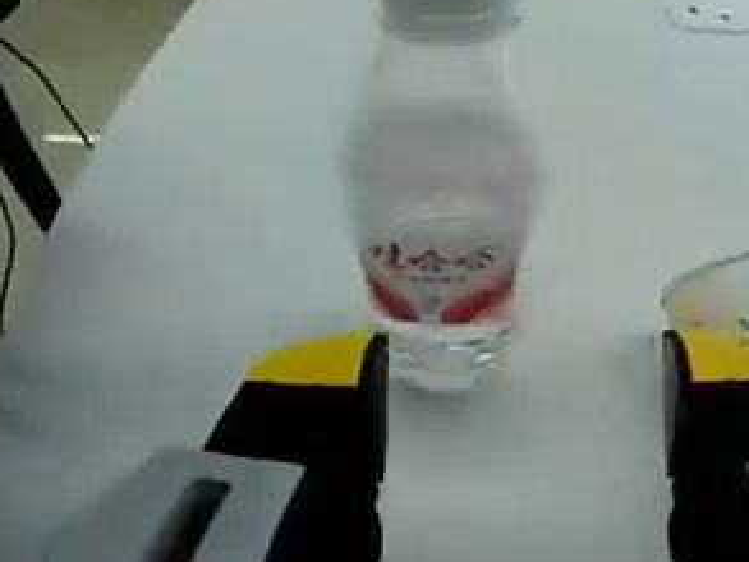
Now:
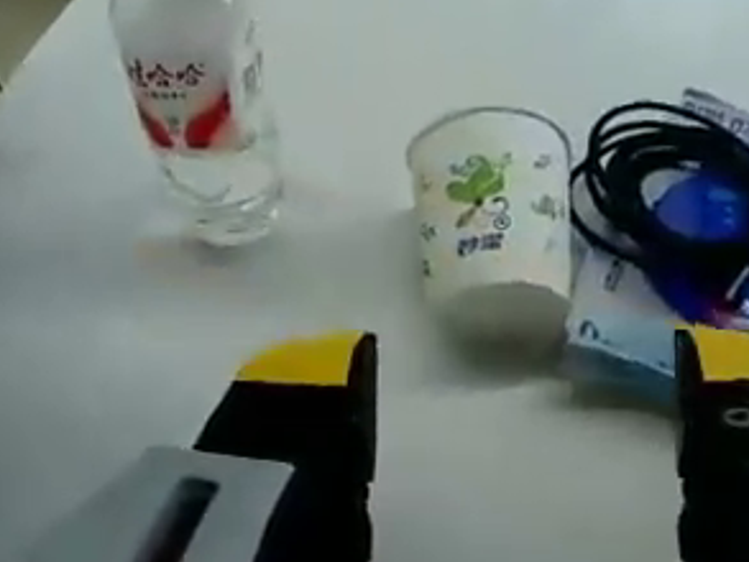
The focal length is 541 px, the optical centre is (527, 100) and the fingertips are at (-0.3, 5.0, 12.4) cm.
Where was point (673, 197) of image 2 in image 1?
out of view
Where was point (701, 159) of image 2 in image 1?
out of view
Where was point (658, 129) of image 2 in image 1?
out of view
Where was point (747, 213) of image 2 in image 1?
out of view
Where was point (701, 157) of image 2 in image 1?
out of view
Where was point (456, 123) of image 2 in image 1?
[737, 267]
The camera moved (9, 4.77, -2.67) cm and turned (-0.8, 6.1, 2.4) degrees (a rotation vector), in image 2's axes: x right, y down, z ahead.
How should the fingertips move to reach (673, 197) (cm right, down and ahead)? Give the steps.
In image 1: out of view, so can't triangulate
Depth by eye ≈ 27.0 cm
Right of the camera ≈ 7.6 cm
Down from the camera ≈ 5.1 cm
From the fingertips = (right, down, depth) - fingertips = (7.6, 5.1, 27.0) - (-0.3, 5.0, 12.4) = (7.9, 0.1, 14.6) cm
Between the fingers? no
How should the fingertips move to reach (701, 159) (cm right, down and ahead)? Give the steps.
In image 1: out of view, so can't triangulate
Depth by eye ≈ 29.3 cm
Right of the camera ≈ 9.9 cm
Down from the camera ≈ 3.3 cm
From the fingertips = (right, down, depth) - fingertips = (9.9, 3.3, 29.3) - (-0.3, 5.0, 12.4) = (10.2, -1.7, 16.9) cm
Between the fingers? no
